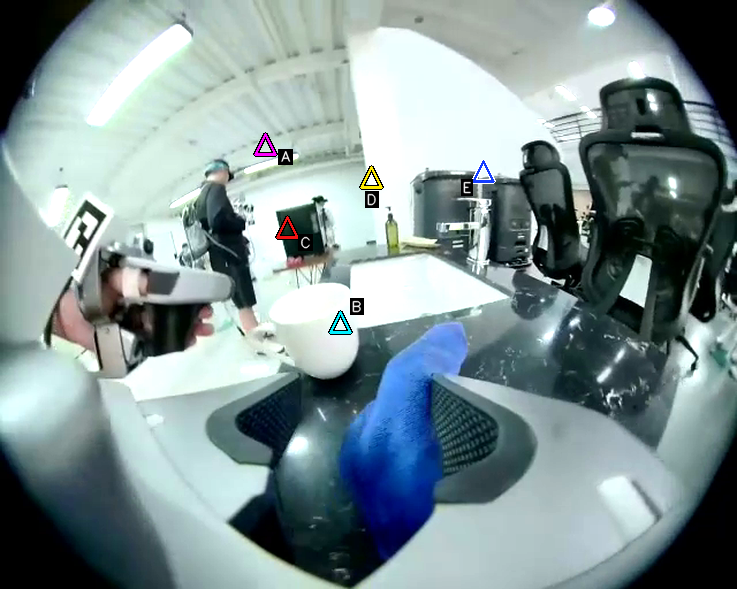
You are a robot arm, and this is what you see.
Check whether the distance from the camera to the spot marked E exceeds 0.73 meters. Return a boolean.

true

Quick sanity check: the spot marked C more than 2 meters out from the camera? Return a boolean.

false

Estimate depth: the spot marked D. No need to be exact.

about 1.2 meters

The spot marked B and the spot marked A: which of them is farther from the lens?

the spot marked A

